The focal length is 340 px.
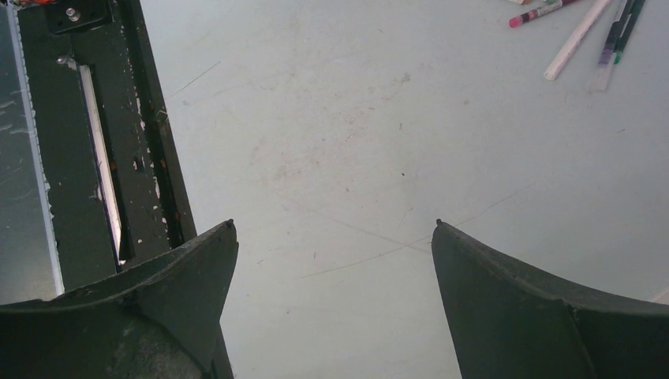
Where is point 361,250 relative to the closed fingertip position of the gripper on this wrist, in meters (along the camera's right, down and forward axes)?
(0.027, 0.046, 0.202)

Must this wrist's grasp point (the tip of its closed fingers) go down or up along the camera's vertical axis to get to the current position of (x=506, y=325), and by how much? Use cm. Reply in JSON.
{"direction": "down", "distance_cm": 1.7}

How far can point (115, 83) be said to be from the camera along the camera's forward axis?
0.385 metres

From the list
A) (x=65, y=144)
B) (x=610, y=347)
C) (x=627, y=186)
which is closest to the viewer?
(x=610, y=347)

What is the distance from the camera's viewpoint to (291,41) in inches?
15.24

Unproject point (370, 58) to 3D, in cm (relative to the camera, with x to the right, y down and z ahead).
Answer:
(3.7, -14.6, 38.0)

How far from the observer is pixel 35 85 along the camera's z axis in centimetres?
38.5

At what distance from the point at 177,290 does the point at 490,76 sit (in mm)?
383

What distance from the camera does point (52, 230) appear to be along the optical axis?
362 mm

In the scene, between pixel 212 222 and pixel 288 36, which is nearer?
pixel 212 222

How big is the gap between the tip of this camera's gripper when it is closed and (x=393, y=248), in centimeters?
21.4

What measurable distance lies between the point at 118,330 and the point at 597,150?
1.432 ft

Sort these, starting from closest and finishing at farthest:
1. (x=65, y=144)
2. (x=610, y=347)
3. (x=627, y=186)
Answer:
1. (x=610, y=347)
2. (x=627, y=186)
3. (x=65, y=144)

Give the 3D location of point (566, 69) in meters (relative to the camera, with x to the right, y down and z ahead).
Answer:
(0.252, -0.132, 0.370)

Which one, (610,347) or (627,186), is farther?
(627,186)

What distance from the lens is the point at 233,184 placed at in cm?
36.7

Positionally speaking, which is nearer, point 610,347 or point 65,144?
point 610,347

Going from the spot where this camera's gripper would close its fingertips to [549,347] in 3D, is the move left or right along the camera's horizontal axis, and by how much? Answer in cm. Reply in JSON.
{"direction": "right", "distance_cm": 4.4}

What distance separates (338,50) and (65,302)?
36.8 cm

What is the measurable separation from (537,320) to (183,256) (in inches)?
3.65

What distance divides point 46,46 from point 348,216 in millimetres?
401

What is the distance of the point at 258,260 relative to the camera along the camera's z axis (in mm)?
354

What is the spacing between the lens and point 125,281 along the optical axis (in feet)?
0.270

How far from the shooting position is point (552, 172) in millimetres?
355

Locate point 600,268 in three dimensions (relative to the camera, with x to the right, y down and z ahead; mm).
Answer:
(266, 80, 340)

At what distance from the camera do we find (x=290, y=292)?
348 millimetres

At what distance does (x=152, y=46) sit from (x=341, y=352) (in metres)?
0.399
